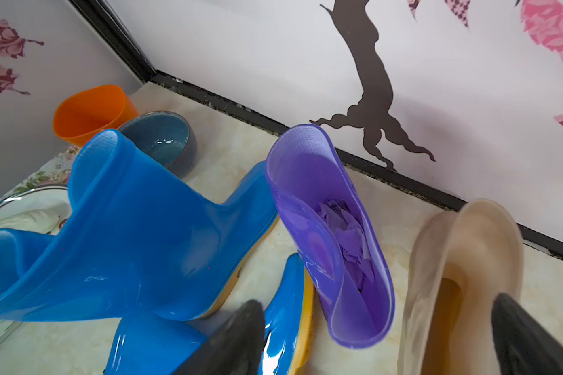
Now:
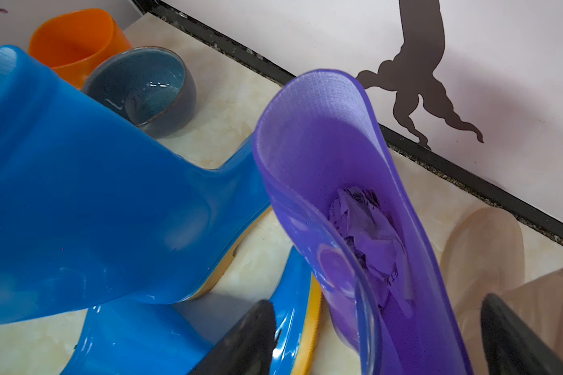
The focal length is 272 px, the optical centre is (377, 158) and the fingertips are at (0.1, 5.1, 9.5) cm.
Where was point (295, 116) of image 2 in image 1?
[287, 153]
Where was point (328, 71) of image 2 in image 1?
[305, 125]
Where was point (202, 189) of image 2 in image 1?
[215, 219]
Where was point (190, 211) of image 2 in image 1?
[206, 237]
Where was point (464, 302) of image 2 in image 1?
[424, 287]
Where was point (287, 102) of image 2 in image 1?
[282, 145]
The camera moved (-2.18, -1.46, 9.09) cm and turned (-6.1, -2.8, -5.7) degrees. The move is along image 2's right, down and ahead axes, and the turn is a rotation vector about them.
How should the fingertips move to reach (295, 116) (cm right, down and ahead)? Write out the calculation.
Match in image 1: (287, 153)
Lens distortion: small
With the camera's turn undone = (287, 153) rotated by (6.1, 2.8, 5.7) degrees = (303, 116)
Parallax in x = 303 - 295 = 8 px, too small to triangulate
Estimated depth ≈ 13.6 cm
Right of the camera = (x - centre x) × depth / focal length = (295 - 377) × 13.6 / 272 = -4.1 cm
Down from the camera = (y - centre y) × depth / focal length = (116 - 158) × 13.6 / 272 = -2.1 cm
From the fingertips = (right, down, depth) - fingertips = (-4.1, -2.1, 13.6) - (0.1, 5.1, 9.5) = (-4.2, -7.2, 4.1) cm
Between the fingers? no
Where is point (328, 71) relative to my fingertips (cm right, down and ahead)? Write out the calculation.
Match in image 1: (305, 125)
Lens distortion: small, but non-square pixels can throw off triangulation
Estimated depth ≈ 13.3 cm
Right of the camera ≈ -2.4 cm
Down from the camera ≈ -4.0 cm
From the fingertips = (right, down, depth) - fingertips = (-2.4, -4.0, 13.3) - (0.1, 5.1, 9.5) = (-2.5, -9.1, 3.8) cm
Between the fingers? no
